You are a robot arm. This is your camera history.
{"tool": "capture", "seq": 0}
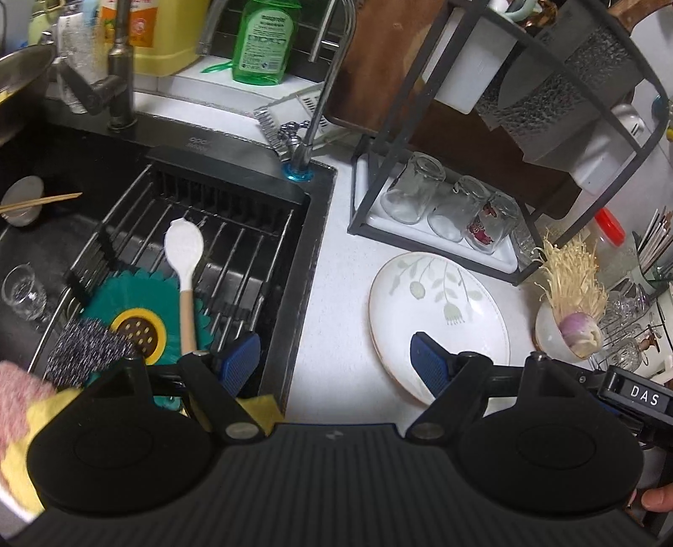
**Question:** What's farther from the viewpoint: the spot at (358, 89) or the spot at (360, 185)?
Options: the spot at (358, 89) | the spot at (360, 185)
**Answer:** the spot at (360, 185)

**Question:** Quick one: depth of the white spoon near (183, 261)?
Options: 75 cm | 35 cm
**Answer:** 35 cm

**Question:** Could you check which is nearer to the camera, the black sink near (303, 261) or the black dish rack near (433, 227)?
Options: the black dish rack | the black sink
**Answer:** the black sink

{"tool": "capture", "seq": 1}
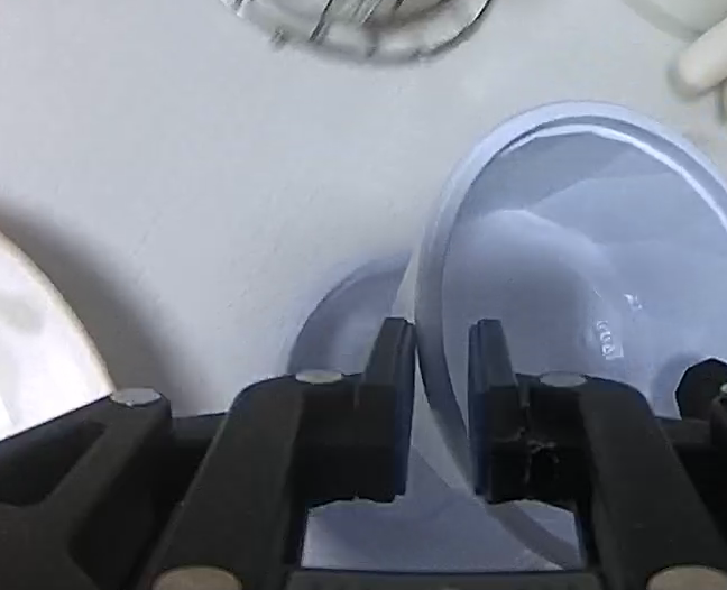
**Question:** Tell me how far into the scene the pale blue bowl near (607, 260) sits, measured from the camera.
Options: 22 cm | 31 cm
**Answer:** 22 cm

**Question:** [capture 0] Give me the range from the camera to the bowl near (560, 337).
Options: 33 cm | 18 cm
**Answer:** 33 cm

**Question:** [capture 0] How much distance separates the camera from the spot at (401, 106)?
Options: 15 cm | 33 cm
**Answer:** 33 cm

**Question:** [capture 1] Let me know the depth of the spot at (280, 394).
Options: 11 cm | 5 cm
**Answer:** 11 cm

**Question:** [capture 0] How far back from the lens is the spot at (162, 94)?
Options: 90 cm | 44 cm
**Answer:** 44 cm

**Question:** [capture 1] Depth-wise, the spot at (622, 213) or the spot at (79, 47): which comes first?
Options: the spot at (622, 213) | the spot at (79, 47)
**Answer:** the spot at (622, 213)

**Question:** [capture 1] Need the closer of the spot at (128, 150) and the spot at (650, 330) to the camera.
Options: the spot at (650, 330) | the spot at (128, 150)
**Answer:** the spot at (650, 330)

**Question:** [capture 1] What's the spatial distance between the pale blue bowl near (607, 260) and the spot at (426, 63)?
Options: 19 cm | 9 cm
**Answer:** 19 cm

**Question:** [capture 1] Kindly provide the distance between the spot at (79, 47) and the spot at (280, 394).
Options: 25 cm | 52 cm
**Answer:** 25 cm

